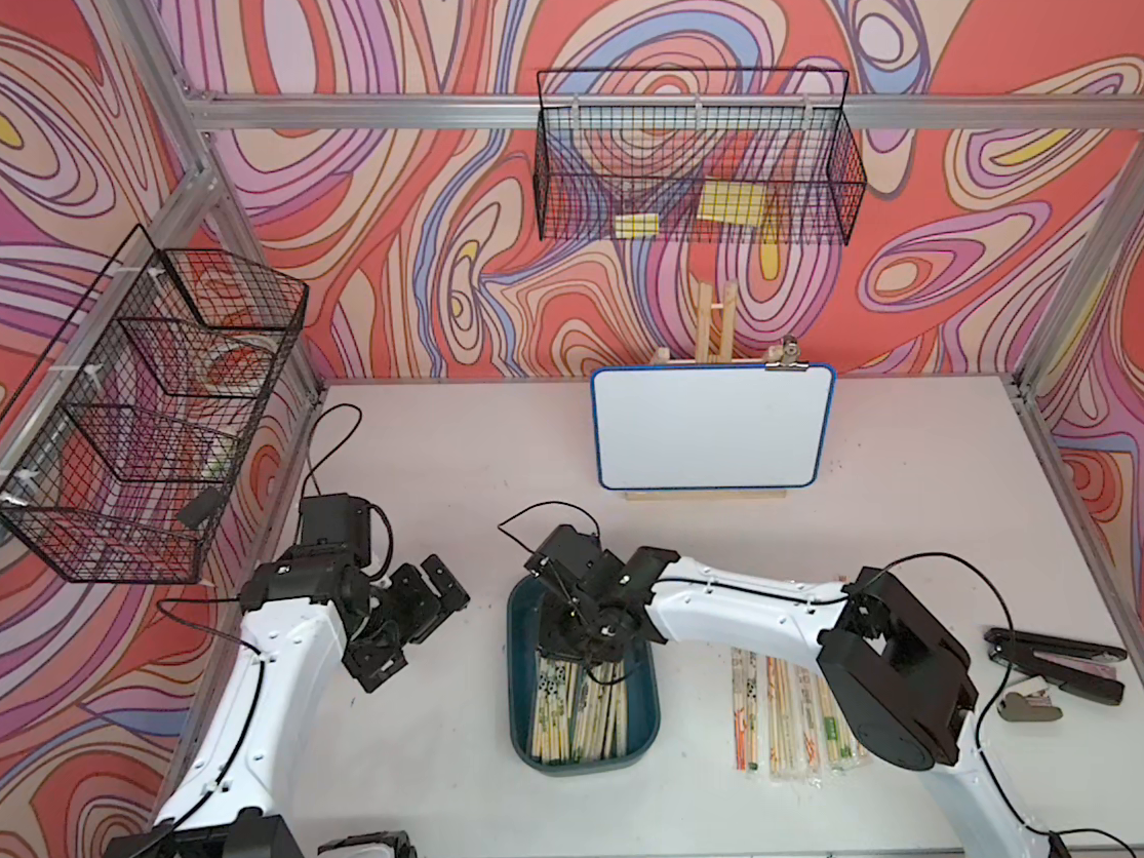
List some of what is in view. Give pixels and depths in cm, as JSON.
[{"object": "red green chopstick pack", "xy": [782, 685], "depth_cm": 90.2}, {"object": "yellow note small", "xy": [626, 227], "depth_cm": 84.4}, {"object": "wooden easel", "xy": [704, 358], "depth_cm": 91.6}, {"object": "yellow note large", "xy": [723, 201], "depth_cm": 91.3}, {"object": "metal binder clip", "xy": [783, 357], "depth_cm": 88.3}, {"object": "white board blue frame", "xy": [687, 427], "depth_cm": 96.4}]
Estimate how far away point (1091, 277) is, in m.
1.097
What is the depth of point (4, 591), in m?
0.675
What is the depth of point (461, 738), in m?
0.873
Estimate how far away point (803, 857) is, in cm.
80.5
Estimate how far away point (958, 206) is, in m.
1.037
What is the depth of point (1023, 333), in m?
1.203
